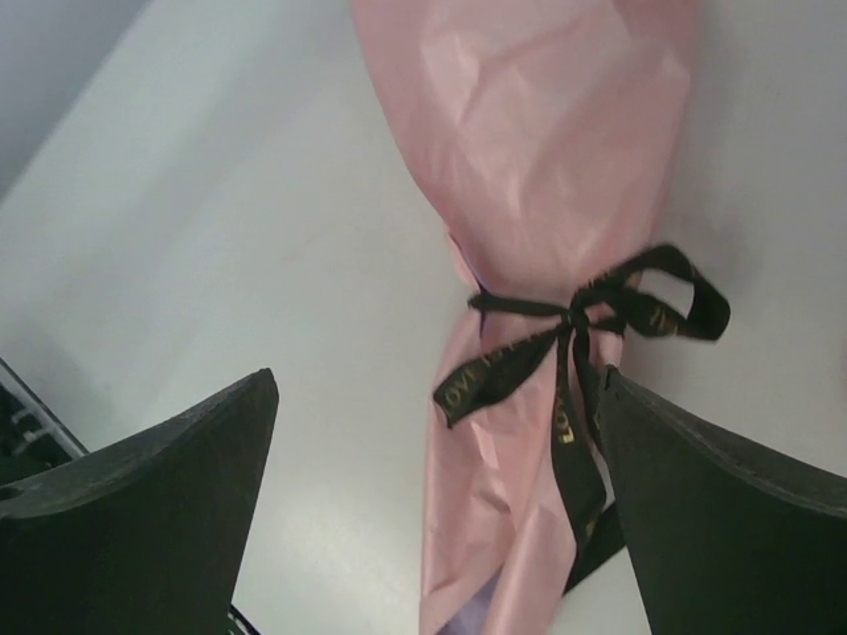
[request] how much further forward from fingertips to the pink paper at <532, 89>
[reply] approximately 0.238 m
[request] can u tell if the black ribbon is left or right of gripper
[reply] right
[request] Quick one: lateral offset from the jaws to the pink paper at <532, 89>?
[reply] right 0.056 m
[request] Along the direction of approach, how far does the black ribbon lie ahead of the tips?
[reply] approximately 0.092 m
